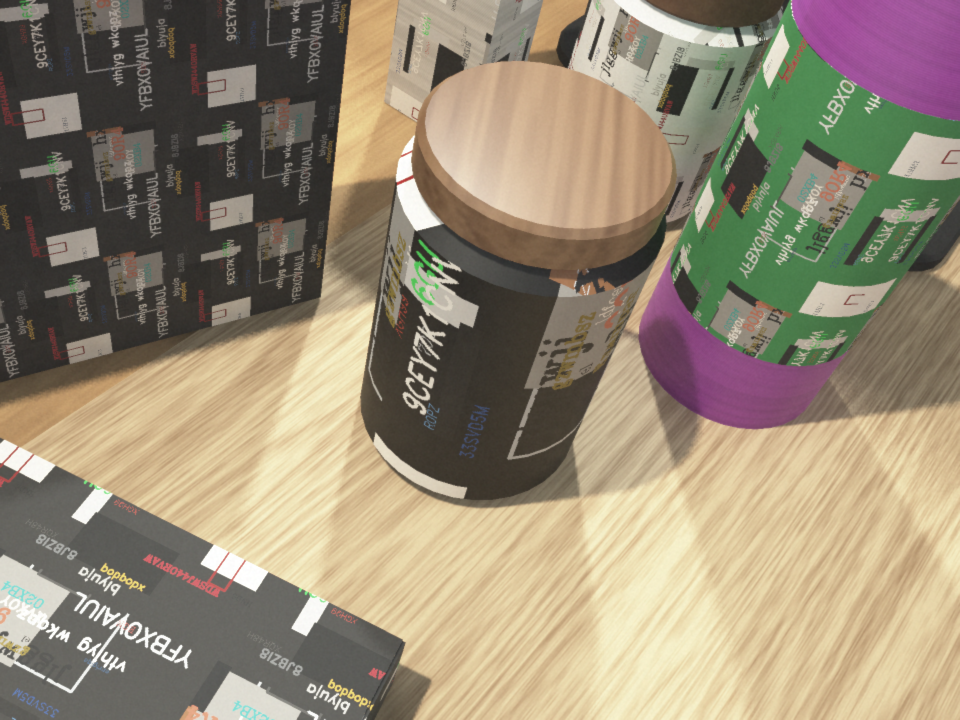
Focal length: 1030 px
Roughly how far is the surface at <315, 194> from the jar located at <509, 273> in the actual scene? (in inches) Leave out the unit. -> 4.4
whats closer to the camera the surface at <900, 221> or the jar located at <509, 273> -> jar located at <509, 273>
In this image, is the surface at <713, 138> over 9 in away from the camera? Answer yes or no. -> yes
closer to camera: the surface at <813, 505> or the surface at <159, 653>? -> surface at <159, 653>
How far from the surface at <177, 241> is the surface at <900, 221>? (in inches) Leave out the unit. -> 9.0
Would you say the surface at <902, 40> or the surface at <315, 194> is farther from the camera? -> surface at <315, 194>
Give the depth of the surface at <177, 241> relative to the camera. (in inches) Leave out the unit. -> 13.4
